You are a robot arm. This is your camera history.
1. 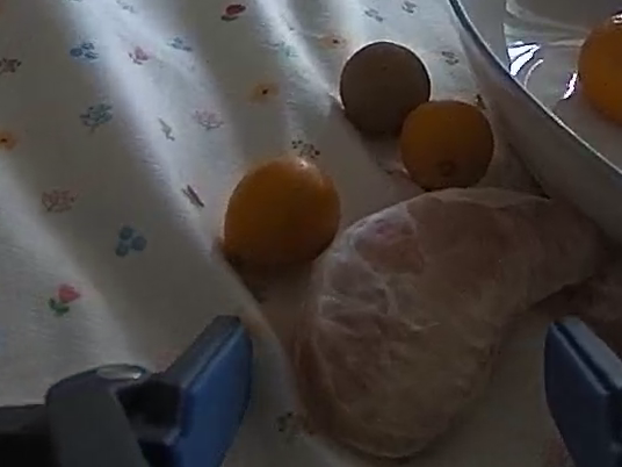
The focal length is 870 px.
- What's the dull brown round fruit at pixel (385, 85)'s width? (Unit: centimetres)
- Around 2.6 centimeters
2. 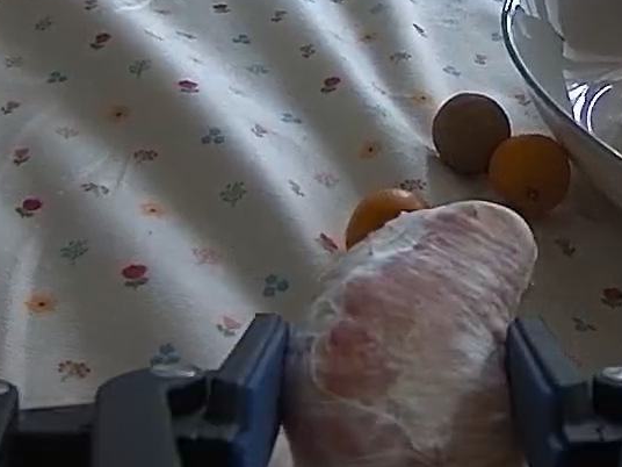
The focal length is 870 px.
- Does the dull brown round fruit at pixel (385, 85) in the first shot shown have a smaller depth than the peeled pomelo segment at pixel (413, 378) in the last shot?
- Nope
